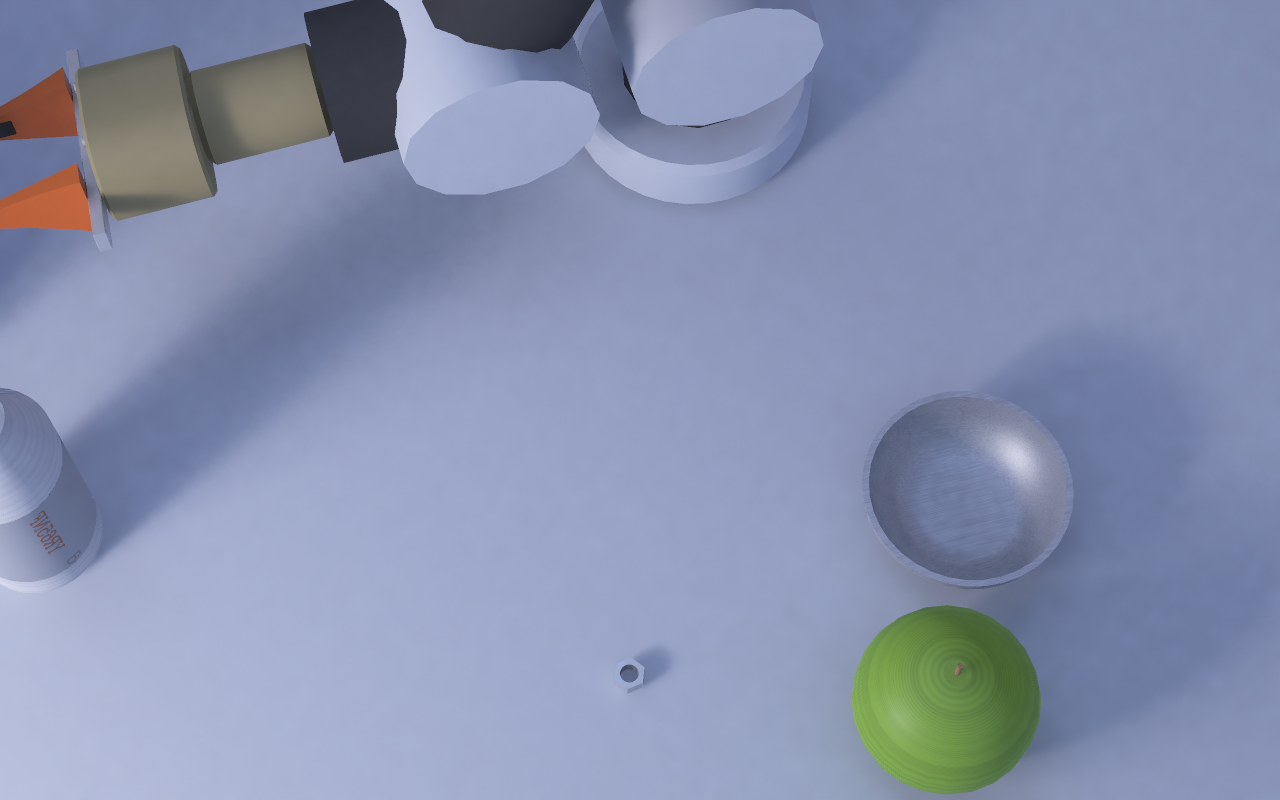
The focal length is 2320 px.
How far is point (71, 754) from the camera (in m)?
1.026
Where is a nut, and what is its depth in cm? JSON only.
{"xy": [629, 685], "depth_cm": 103.4}
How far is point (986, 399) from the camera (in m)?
1.066
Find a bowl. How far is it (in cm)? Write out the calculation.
Pixel: (967, 489)
Edge pixels: (863, 490), (1072, 490)
Size in the image = 1072 - 863 = 209 px
Real size: about 9.4 cm
Distance from the camera = focal length * real size / size in the image = 2320 * 9.4 / 209 = 104.3 cm
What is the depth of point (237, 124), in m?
1.027
